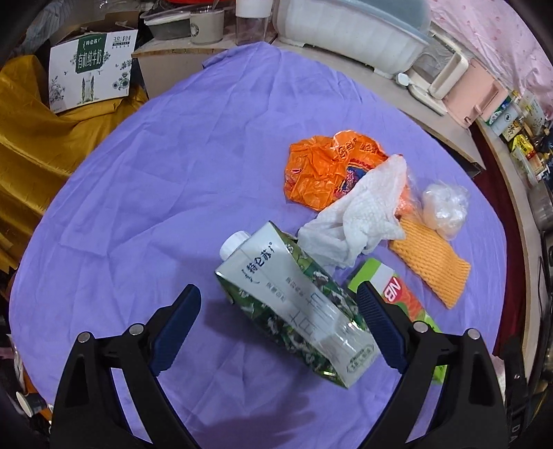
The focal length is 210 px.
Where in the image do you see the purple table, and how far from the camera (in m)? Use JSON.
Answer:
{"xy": [166, 179], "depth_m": 0.177}

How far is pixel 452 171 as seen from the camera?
0.899ft

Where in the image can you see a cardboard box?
[90, 65]

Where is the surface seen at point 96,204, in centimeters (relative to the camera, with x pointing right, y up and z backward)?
(-18.3, 2.0, -15.7)

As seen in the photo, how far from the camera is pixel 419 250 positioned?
0.186 meters

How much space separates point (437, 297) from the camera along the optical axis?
7.28 inches

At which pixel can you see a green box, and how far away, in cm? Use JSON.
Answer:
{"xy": [393, 294], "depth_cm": 14.9}

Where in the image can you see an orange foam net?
(432, 262)

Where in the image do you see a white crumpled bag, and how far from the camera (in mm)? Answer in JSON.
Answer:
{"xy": [363, 213], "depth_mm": 168}

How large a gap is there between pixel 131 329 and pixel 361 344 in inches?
5.18

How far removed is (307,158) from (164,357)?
179 millimetres

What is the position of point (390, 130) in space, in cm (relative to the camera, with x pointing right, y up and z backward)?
(16.6, 13.8, -26.0)

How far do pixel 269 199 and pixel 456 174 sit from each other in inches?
13.63

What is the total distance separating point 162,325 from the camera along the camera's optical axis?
0.225 ft

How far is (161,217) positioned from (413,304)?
23.1cm

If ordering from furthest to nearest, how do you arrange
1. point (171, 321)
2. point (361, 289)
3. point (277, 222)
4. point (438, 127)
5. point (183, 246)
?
point (438, 127), point (277, 222), point (183, 246), point (361, 289), point (171, 321)

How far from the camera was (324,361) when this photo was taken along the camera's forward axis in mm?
111

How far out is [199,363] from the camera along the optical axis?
0.130 metres

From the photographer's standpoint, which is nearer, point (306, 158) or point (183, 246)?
point (183, 246)

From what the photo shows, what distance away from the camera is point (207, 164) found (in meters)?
0.189

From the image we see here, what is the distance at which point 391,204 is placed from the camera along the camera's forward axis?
179 millimetres

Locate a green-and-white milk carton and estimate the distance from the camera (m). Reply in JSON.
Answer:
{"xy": [294, 310], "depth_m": 0.117}

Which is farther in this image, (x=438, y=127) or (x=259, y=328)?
(x=438, y=127)
